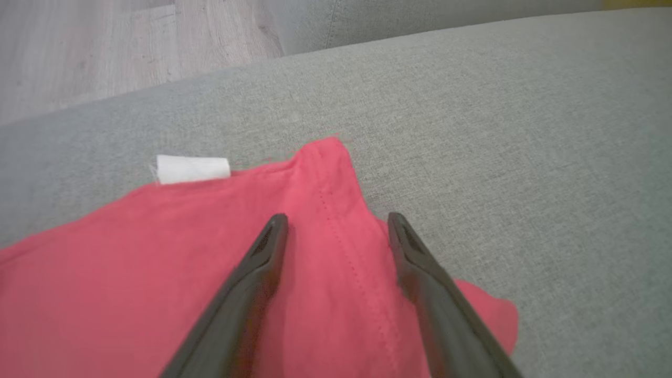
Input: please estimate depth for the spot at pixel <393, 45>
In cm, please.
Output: roughly 22.2 centimetres
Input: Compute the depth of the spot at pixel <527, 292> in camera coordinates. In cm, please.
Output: roughly 13.8 centimetres
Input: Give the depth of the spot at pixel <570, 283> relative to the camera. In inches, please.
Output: roughly 5.6 inches
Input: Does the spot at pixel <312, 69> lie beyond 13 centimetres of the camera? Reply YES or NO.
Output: YES
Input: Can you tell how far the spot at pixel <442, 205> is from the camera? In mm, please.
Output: roughly 155 millimetres
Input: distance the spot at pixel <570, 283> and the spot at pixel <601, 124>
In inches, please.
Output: roughly 5.5 inches
